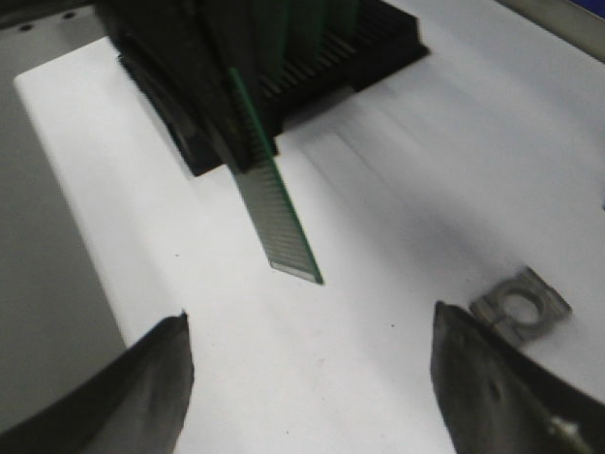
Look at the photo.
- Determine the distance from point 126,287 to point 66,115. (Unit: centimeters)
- Roughly 22.3 centimeters.
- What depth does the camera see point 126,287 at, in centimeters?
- It's 36.5 centimeters away.
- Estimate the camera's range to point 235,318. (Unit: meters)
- The camera is 0.345 meters from point 235,318.
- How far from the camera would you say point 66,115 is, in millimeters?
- 483 millimeters.
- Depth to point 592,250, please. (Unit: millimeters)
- I'd estimate 351 millimeters.
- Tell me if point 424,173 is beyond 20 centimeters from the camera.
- Yes
